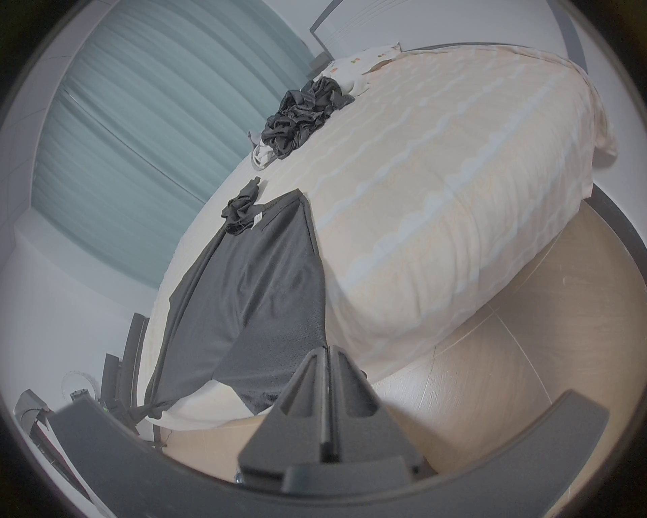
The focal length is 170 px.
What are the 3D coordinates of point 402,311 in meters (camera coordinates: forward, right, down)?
(0.129, 0.064, 0.042)

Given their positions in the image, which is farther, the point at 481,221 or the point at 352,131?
the point at 352,131

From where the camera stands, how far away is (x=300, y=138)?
1.304ft

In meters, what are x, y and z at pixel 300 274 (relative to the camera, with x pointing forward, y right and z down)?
(0.162, -0.021, 0.014)

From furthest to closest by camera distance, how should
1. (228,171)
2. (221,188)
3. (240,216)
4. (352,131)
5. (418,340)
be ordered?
(228,171), (221,188), (240,216), (352,131), (418,340)

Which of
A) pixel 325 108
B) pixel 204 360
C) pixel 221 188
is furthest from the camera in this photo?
pixel 221 188

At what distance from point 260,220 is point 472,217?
0.269 metres

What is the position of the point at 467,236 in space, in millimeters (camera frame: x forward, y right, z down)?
(111, 113, -17)

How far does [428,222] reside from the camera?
0.124 m

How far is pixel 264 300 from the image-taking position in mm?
178

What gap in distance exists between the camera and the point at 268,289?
0.183 m

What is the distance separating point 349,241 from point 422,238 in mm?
63

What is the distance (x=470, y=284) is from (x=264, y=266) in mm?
221

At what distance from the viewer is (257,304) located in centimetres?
18.1

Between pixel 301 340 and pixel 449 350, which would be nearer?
pixel 301 340

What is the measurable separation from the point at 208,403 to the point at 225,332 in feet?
0.459

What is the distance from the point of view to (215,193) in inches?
44.90

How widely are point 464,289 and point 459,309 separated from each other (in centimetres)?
3.6

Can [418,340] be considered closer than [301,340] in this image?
No

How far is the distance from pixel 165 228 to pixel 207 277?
75.70 inches

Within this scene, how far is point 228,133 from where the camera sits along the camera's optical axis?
3.964 ft

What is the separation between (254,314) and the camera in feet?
0.579

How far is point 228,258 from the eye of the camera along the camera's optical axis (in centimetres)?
30.3
